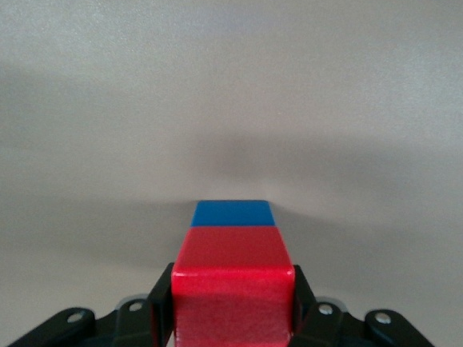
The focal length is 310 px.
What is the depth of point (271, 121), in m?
0.203
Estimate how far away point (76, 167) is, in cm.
19.9
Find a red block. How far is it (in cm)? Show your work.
Position in the image: (233, 273)
Opposite edges: (172, 292), (293, 292)
Span in pixels = 293 - 172 = 121 px
Real span ≈ 4.9 cm
Distance = focal length × real span / span in pixels = 310 × 4.9 / 121 = 12.6 cm
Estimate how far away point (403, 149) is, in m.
0.215
